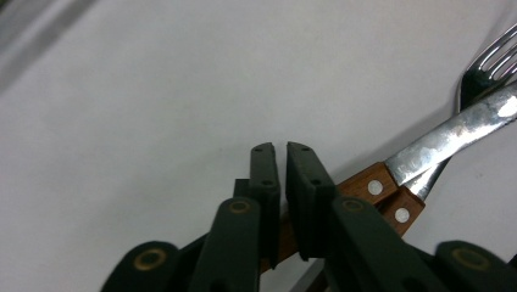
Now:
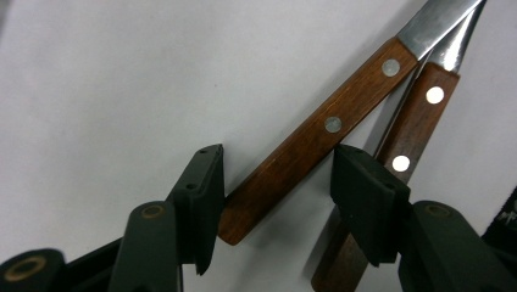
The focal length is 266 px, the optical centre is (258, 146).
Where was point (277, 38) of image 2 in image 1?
[285, 126]
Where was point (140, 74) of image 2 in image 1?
[158, 119]
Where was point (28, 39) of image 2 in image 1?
[72, 60]
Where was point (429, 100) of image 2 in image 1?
[397, 218]
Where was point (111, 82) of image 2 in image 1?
[130, 117]
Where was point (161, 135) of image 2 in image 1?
[157, 177]
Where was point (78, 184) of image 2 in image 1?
[60, 199]
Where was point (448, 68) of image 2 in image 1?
[419, 195]
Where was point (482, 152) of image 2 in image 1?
hidden
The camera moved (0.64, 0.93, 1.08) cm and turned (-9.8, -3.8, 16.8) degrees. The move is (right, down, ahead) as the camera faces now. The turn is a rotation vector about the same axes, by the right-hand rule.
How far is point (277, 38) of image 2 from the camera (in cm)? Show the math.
Match in image 1: (285, 126)
Lens distortion: small
Corrected for the turn = (285, 126) rotated by (9.8, 3.8, -16.8) degrees = (290, 69)
Parallax in y = 69 - 38 = 31 px
Pixels from centre = 69 - 146 = -77 px
Depth = (focal length * move down - pixels from centre * move ahead) / parallax = (266 * 0.93 - (-77) * 1.08) / 31 = (247.38 - (-83.16)) / 31 = 330.54 / 31 = 10.7 cm
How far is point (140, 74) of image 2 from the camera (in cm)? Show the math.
Match in image 1: (158, 119)
Lens distortion: small
Corrected for the turn = (158, 119) rotated by (9.8, 3.8, -16.8) degrees = (165, 102)
Parallax in y = 102 - 74 = 28 px
Pixels from centre = 102 - 146 = -44 px
Depth = (focal length * move down - pixels from centre * move ahead) / parallax = (266 * 0.93 - (-44) * 1.08) / 28 = (247.38 - (-47.52)) / 28 = 294.9 / 28 = 10.5 cm
